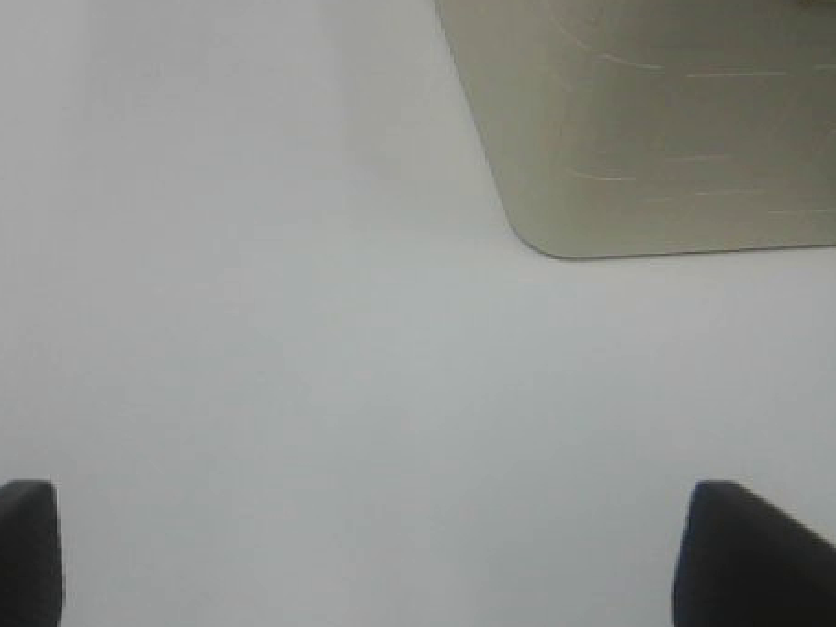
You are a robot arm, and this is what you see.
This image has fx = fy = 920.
Is the cream bin seen at (682, 83) located on the left relative to the gripper in this image? Write 1 for yes and 0 for no. 0
Tell me the up/down offset of the cream bin seen at (682, 83) relative to the end effector's line of sight in the wrist image. Up: 2.3 centimetres.
I need the approach-axis distance from the fingertips to the cream bin seen at (682, 83). 28.9 centimetres.
